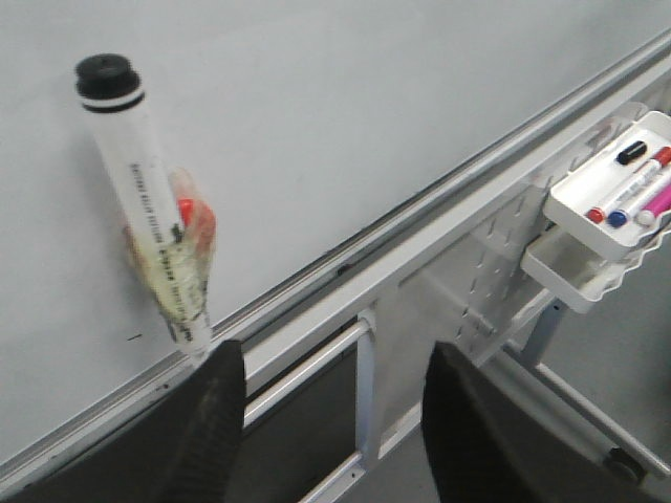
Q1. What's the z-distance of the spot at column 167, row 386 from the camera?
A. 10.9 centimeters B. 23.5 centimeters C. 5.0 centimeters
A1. B.

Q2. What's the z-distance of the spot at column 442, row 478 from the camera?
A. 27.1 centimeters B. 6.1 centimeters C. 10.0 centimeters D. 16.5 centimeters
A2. C.

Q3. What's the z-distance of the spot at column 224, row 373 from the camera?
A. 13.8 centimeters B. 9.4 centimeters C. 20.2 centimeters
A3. B.

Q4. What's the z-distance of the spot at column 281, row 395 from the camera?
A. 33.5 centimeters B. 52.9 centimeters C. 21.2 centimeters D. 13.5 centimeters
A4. A.

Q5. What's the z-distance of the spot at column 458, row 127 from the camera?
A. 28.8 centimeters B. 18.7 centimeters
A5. A.

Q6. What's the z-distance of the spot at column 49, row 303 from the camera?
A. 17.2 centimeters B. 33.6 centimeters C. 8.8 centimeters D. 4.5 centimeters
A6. A.

